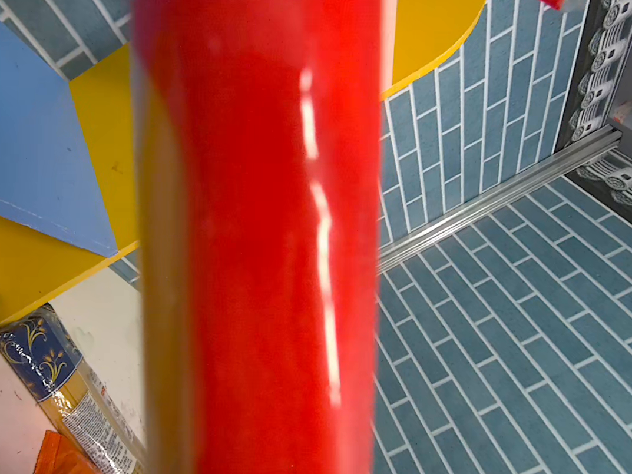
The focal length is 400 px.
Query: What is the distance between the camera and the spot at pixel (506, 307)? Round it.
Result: Somewhere near 80 centimeters.
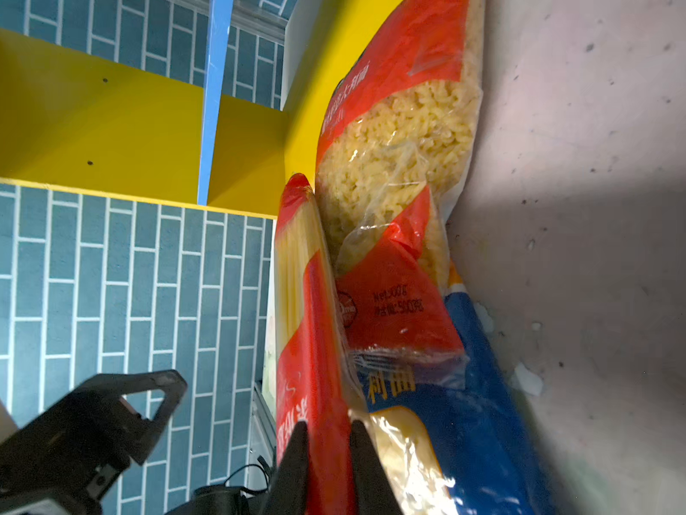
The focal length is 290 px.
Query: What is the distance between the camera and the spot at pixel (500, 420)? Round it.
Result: Somewhere near 13 centimeters.
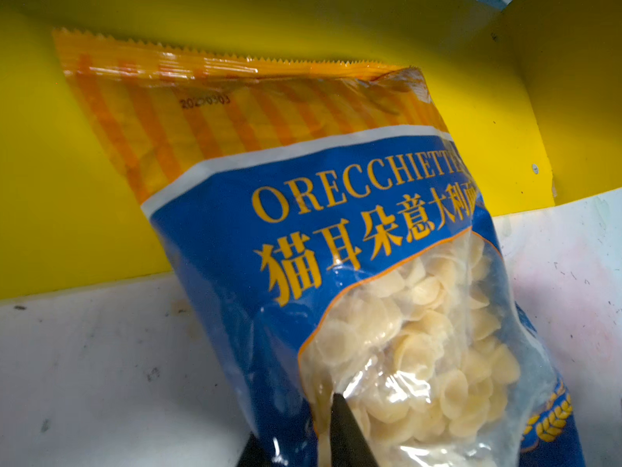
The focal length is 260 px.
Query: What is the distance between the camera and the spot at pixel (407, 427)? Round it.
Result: Somewhere near 11 centimeters.
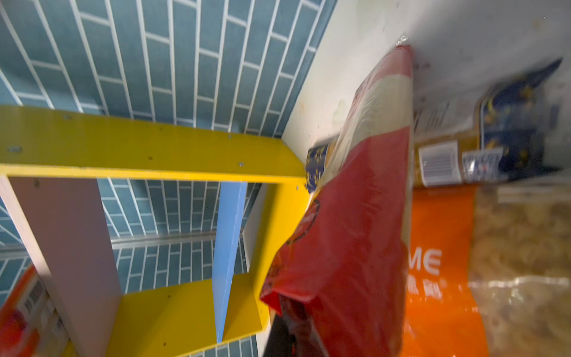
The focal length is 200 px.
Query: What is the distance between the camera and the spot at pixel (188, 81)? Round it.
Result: Somewhere near 41 centimeters.
